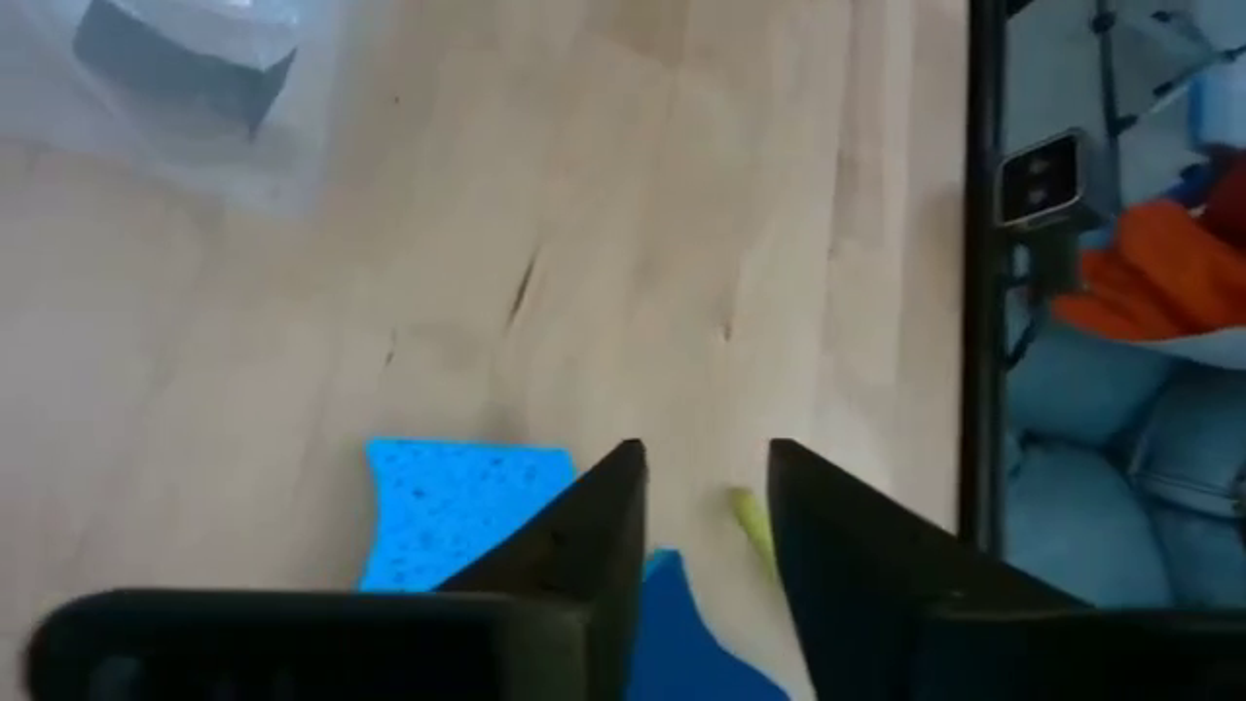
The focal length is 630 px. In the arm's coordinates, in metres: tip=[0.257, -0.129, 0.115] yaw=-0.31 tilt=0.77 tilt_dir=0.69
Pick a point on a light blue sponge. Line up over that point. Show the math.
Light blue sponge: at (458, 511)
Spot straight below the gripper: (490, 501)
Offset right in the image ~ -0.014 m
Offset up in the image ~ -0.005 m
Image right, in the arm's axes = (cos(yaw), sin(yaw)) = (cos(-0.31), sin(-0.31)) = (0.952, -0.305)
Image up, in the arm's axes = (-sin(yaw), cos(yaw)) = (0.305, 0.952)
Move = offset right * image right + offset up * image up = -0.014 * (0.952, -0.305) + (-0.005) * (0.305, 0.952) = (-0.015, 0.000) m
Goal = tip + move = (0.257, -0.129) + (-0.015, 0.000) = (0.242, -0.129) m
Distance to move = sqrt((-0.015)**2 + 0.000**2) = 0.015 m
Lined up already (within 0.02 m)? 0.015 < 0.02, so yes
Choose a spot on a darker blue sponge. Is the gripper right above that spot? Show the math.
Darker blue sponge: at (680, 633)
Spot straight below the gripper: (490, 501)
Offset right in the image ~ 0.070 m
Offset up in the image ~ -0.046 m
Image right, in the arm's axes = (cos(yaw), sin(yaw)) = (cos(-0.31), sin(-0.31)) = (0.952, -0.305)
Image up, in the arm's axes = (-sin(yaw), cos(yaw)) = (0.305, 0.952)
Move = offset right * image right + offset up * image up = 0.070 * (0.952, -0.305) + (-0.046) * (0.305, 0.952) = (0.053, -0.065) m
Goal = tip + move = (0.257, -0.129) + (0.053, -0.065) = (0.310, -0.194) m
Distance to move = sqrt(0.053**2 + (-0.065)**2) = 0.084 m
Lined up (within 0.02 m)? 0.084 >= 0.02, so no
